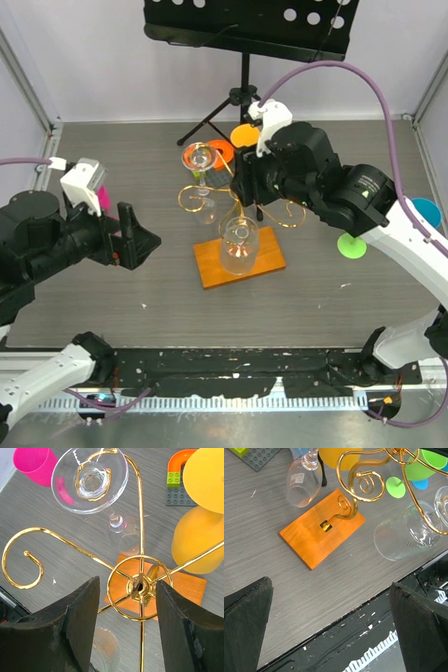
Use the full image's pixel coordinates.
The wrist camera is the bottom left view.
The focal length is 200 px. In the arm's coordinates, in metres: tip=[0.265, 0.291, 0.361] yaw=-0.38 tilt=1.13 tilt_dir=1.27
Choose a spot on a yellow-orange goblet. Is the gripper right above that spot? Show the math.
Yellow-orange goblet: at (201, 542)
Where the gripper would land: (153, 602)
Offset right in the picture: about 0.072 m
Offset up in the picture: about 0.059 m
Picture right, in the arm's axes = (cos(yaw), sin(yaw)) = (cos(-0.38), sin(-0.38)) = (0.929, -0.371)
Picture up, in the arm's axes = (-sin(yaw), cos(yaw)) = (0.371, 0.929)
Move = offset right * picture right + offset up * picture up = 0.072 * (0.929, -0.371) + 0.059 * (0.371, 0.929) = (0.089, 0.028) m
New position = tip + move = (0.265, 0.291) + (0.089, 0.028) = (0.354, 0.319) m
Length of the move = sqrt(0.089^2 + 0.028^2) = 0.093 m
Lined up (within 0.02 m)? 0.093 >= 0.02, so no
